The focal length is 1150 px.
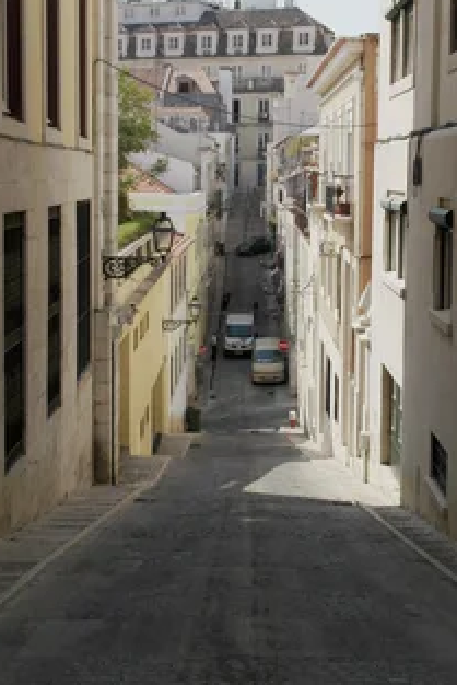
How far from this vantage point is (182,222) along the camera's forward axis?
3652 cm

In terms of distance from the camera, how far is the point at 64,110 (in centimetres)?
1375

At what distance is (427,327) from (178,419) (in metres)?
21.6

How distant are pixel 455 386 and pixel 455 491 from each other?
3.55ft

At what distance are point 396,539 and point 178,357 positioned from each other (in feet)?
79.8

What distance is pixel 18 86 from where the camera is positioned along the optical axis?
10925mm

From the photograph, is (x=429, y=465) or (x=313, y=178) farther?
(x=313, y=178)

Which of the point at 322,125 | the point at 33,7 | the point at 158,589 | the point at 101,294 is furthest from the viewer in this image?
the point at 322,125

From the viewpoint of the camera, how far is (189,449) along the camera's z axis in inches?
1086

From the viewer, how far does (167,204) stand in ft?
122

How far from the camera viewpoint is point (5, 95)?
34.3ft

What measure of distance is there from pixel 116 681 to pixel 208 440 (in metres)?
24.4

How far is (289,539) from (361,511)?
353cm

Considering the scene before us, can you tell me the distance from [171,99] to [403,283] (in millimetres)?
55959

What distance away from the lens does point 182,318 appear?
3614cm

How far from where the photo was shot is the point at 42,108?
12.1 metres

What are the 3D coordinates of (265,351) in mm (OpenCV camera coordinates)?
(1515, 344, 46737)

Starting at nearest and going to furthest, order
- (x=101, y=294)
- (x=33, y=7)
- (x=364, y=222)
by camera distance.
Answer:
(x=33, y=7), (x=101, y=294), (x=364, y=222)

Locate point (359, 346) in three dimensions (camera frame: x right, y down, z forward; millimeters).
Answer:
(2525, 79, 22067)

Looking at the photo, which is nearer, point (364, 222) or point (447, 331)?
point (447, 331)

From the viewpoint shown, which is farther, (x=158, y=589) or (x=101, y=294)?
(x=101, y=294)

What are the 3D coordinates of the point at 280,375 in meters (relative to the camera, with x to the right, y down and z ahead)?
(2.10, 1.30, 45.91)

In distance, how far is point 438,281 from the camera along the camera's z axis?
13.3 m
